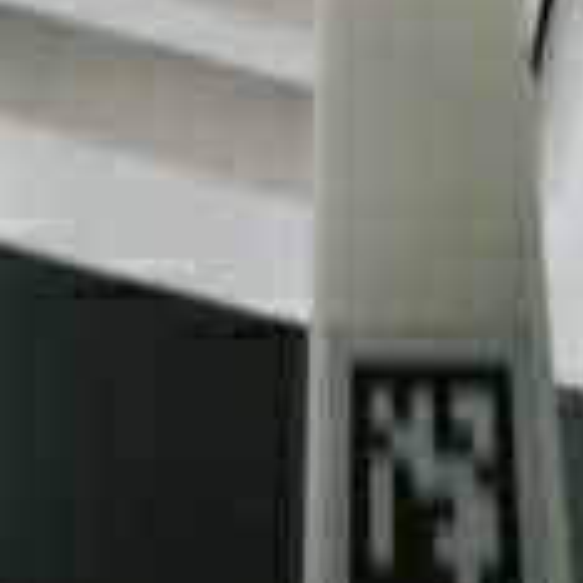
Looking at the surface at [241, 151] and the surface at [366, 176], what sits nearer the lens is the surface at [366, 176].
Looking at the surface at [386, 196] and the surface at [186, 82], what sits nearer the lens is the surface at [386, 196].
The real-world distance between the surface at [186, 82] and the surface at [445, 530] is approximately 0.097 m.
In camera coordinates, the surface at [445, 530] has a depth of 0.093 m.
